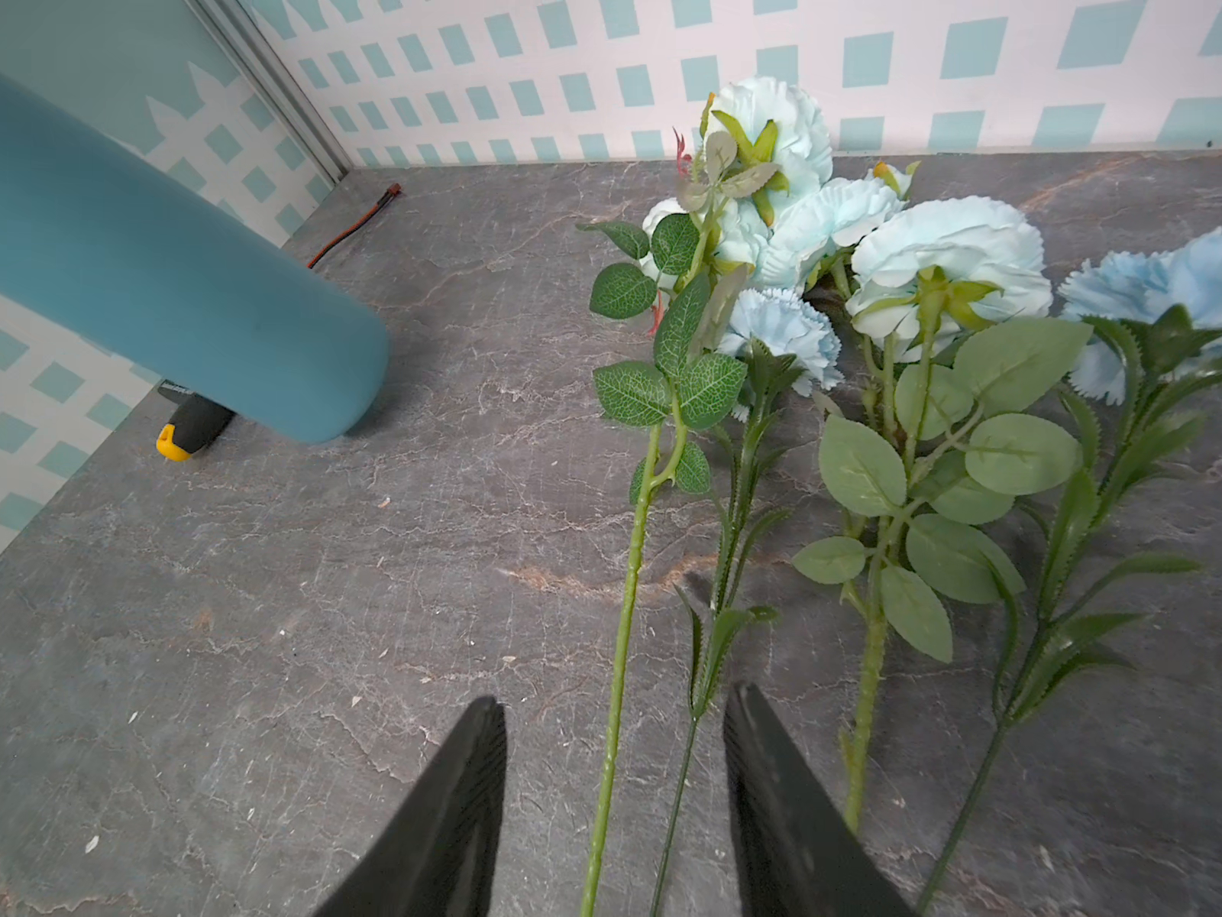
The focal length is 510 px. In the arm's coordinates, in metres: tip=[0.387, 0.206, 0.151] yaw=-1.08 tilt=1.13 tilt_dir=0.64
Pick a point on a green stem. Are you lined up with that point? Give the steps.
Green stem: pixel (691, 714)
Spot straight below the gripper: (718, 801)
Error right in the picture ≈ -0.005 m
Error up in the picture ≈ 0.025 m
Picture right, in the arm's axes = (cos(yaw), sin(yaw)) = (cos(-1.08), sin(-1.08)) = (0.471, -0.882)
Picture up, in the arm's axes = (-sin(yaw), cos(yaw)) = (0.882, 0.471)
Move = error right * picture right + error up * picture up = -0.005 * (0.471, -0.882) + 0.025 * (0.882, 0.471) = (0.020, 0.016) m
Target = tip + move = (0.387, 0.206) + (0.020, 0.016) = (0.407, 0.222) m
Length of the move = sqrt(0.020^2 + 0.016^2) = 0.026 m
Lined up (within 0.02 m)? 0.026 >= 0.02, so no
